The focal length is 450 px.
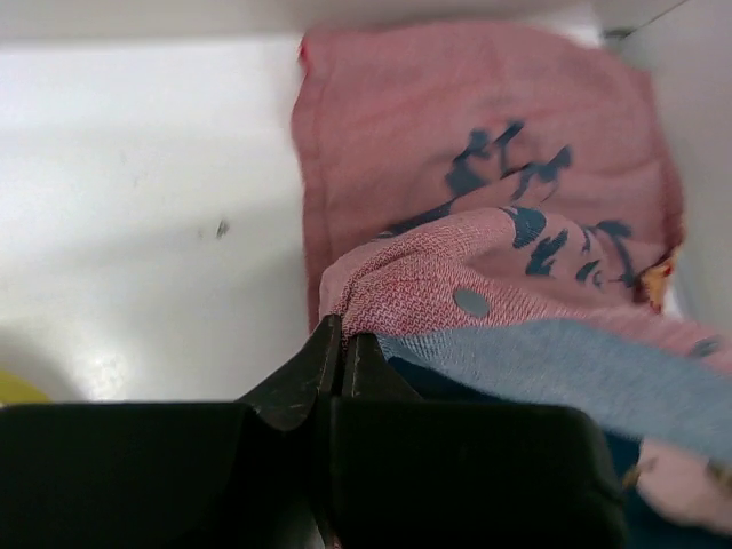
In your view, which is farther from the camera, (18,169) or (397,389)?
(18,169)

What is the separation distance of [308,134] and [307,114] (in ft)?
0.048

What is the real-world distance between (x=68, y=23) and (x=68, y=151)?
0.075 meters

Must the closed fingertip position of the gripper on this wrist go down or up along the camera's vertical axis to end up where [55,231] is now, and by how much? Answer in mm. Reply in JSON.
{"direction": "up", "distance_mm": 46}

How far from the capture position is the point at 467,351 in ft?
0.529

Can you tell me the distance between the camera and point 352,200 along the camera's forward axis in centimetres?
35.6

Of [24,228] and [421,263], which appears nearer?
[421,263]

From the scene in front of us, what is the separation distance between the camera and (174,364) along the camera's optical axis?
30.6 centimetres

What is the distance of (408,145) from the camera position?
1.227ft

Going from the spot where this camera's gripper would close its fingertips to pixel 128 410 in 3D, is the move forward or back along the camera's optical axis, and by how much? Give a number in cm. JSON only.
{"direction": "back", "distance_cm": 11.5}

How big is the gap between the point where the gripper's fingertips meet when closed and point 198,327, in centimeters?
20.0

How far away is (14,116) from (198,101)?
0.365ft

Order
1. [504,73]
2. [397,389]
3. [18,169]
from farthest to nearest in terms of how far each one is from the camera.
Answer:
[504,73] → [18,169] → [397,389]

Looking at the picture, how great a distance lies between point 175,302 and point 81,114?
13.7 centimetres

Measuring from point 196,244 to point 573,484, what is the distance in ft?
1.054

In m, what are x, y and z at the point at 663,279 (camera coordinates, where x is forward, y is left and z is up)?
(0.519, -0.348, -0.001)

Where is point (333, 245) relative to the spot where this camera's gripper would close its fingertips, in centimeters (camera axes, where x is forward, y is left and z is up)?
(20.5, 2.0, 4.3)

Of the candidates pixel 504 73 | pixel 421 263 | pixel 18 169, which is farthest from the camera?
pixel 504 73

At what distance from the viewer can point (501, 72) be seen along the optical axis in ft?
1.388

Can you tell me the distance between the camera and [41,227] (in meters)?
0.278

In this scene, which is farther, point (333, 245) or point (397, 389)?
point (333, 245)

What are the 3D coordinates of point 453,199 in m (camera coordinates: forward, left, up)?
(0.398, -0.077, 0.070)

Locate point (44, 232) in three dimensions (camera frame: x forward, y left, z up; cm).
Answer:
(27.8, 20.2, 2.9)

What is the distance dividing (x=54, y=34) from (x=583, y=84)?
501mm

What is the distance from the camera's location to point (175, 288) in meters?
0.310

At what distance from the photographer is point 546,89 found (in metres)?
0.463

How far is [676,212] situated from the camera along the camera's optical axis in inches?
22.45
